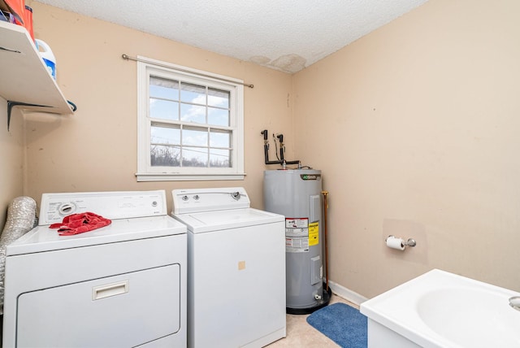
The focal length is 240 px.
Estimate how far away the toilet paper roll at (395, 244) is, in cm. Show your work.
Edge pixels: (385, 239), (405, 246)
Physical size ≈ 16.6 cm
Apparent size = √((405 − 385)² + (246 − 239)²) = 21 px
Distance = focal length × physical size / apparent size = 240 × 16.6 / 21 = 189.7 cm
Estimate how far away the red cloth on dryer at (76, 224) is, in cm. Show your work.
Edge pixels: (51, 229), (104, 217)
Physical size ≈ 32.1 cm
Apparent size = √((104 − 51)² + (229 − 217)²) = 54 px
Distance = focal length × physical size / apparent size = 240 × 32.1 / 54 = 142.7 cm
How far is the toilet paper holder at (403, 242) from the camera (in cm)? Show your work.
Edge pixels: (384, 241), (415, 240)
Physical size ≈ 24.1 cm
Apparent size = √((415 − 384)² + (241 − 240)²) = 31 px
Distance = focal length × physical size / apparent size = 240 × 24.1 / 31 = 186.6 cm
